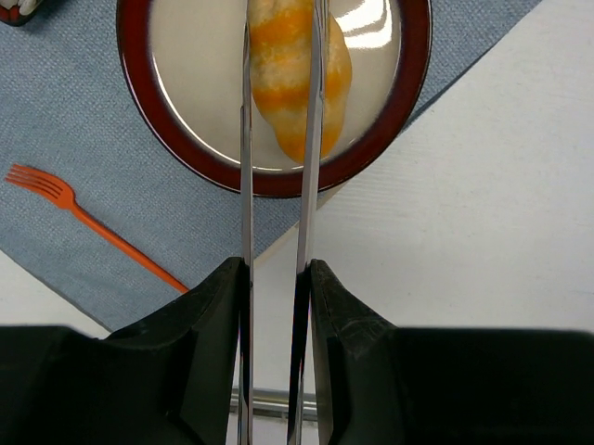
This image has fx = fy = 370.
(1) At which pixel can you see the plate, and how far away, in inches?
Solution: 404,83, 9.7 inches
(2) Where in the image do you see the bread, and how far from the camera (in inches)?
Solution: 278,93, 7.5 inches
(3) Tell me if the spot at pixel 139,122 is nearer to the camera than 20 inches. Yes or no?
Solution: yes
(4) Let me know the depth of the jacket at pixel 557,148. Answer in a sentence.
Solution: The camera can't see the jacket from here.
